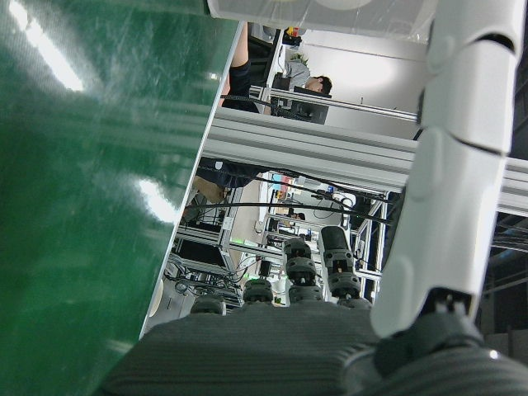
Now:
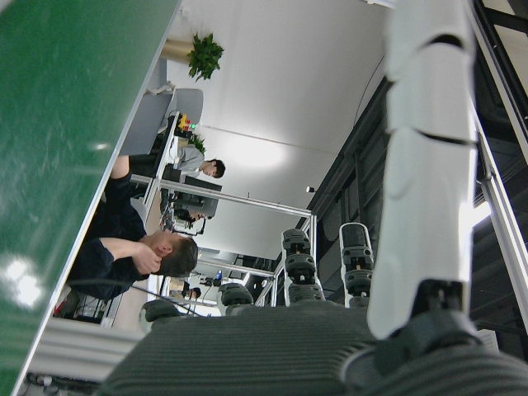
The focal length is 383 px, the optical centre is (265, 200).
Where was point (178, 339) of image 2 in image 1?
on the gripper
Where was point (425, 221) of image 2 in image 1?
moved
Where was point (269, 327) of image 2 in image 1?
on the gripper
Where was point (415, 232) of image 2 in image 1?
moved
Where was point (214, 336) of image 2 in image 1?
on the gripper
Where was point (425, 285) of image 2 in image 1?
on the gripper
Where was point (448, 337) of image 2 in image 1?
on the gripper
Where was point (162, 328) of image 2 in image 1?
on the gripper
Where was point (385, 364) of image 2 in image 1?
on the gripper
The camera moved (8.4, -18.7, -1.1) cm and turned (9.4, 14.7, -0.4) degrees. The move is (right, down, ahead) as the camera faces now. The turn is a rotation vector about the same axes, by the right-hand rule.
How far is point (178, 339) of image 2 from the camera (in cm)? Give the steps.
Match in image 1: it moves with the camera, so can't triangulate
Estimated depth: about 10.9 cm
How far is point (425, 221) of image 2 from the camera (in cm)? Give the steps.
Match in image 1: it moved, so can't triangulate
Estimated depth: about 9.8 cm
